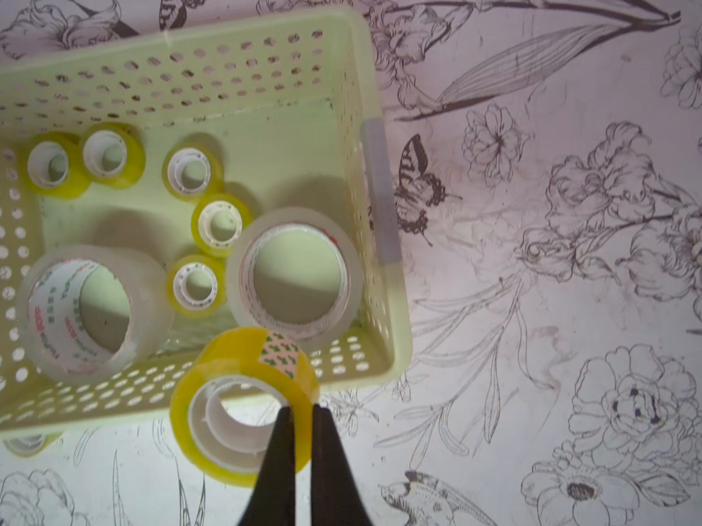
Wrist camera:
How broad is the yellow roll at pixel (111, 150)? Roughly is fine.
Approximately 2 inches.
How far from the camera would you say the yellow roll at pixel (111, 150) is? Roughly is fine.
10 inches.
